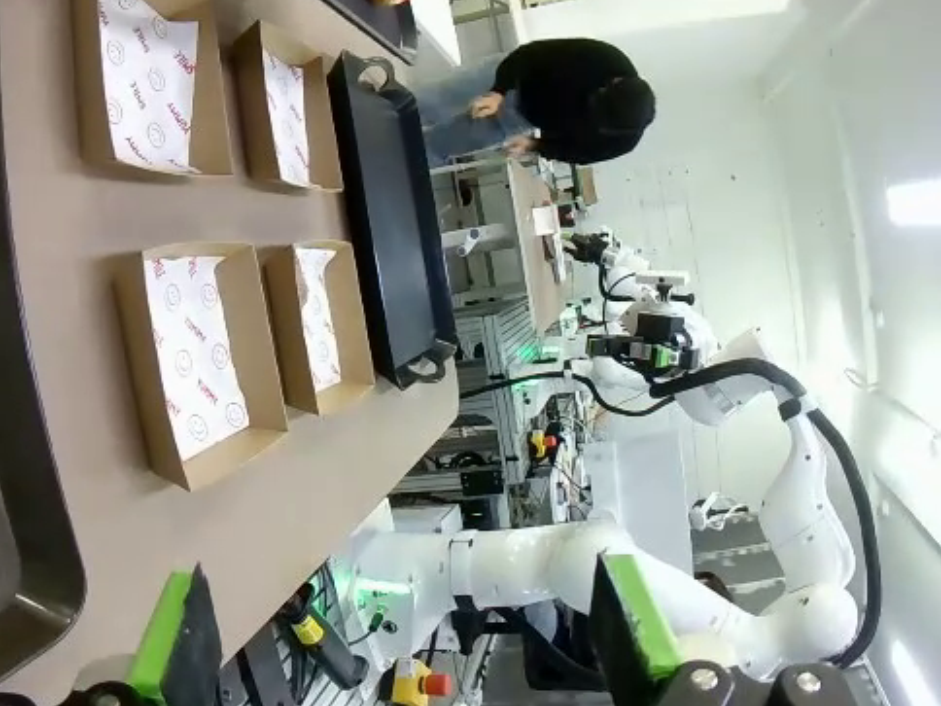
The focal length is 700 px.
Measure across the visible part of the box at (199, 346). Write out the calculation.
Real size ≈ 15.3 cm
Opposite edges: (180, 243), (225, 476)
Apparent size = sqrt((225 - 180)^2 + (476 - 243)^2) = 237 px
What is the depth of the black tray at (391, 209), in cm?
88.9
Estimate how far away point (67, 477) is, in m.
0.335
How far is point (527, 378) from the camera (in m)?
2.565
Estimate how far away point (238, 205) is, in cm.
53.8
